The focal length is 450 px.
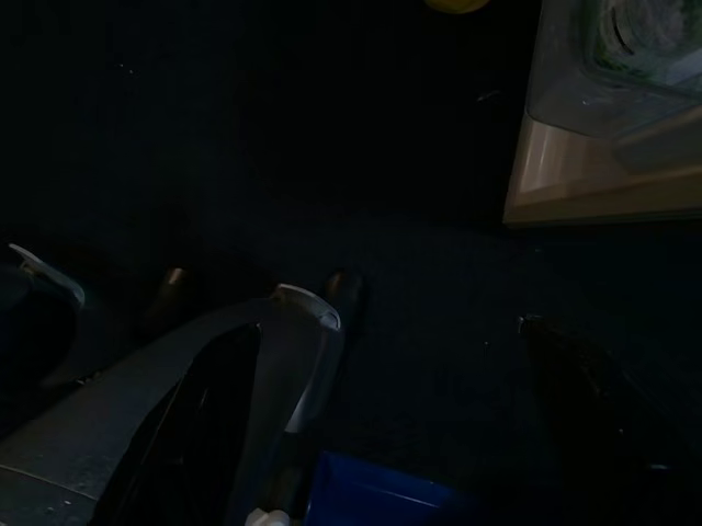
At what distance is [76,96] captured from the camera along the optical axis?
639mm

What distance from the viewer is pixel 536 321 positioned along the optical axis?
0.103 m

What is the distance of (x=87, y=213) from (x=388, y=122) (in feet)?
1.510

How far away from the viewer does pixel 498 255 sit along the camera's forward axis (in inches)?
25.35

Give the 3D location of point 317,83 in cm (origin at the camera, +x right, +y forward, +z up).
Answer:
(-4.8, 63.2, 24.8)

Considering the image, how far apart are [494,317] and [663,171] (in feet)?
1.264

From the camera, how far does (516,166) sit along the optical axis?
581 millimetres

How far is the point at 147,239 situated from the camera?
653 mm

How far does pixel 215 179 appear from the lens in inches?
25.41

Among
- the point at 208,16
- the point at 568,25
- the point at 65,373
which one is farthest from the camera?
the point at 208,16

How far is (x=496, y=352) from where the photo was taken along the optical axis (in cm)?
65.7

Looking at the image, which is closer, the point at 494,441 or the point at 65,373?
the point at 65,373

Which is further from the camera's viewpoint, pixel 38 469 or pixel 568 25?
pixel 568 25

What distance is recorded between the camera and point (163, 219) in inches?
25.61

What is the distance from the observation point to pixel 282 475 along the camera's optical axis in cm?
67.3

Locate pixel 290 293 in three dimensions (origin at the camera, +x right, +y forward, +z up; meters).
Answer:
(-0.045, 0.328, -0.026)

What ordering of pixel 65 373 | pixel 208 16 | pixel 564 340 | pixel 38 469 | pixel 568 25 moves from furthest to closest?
pixel 208 16 > pixel 65 373 > pixel 568 25 > pixel 38 469 > pixel 564 340

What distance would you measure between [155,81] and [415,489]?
2.368 ft

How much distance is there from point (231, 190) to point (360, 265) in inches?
8.53

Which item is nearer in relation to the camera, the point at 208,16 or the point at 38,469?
the point at 38,469

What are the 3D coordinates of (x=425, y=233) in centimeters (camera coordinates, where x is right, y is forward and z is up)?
(10.7, 64.4, 3.5)

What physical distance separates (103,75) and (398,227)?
1.567 ft

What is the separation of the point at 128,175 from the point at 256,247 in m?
0.213
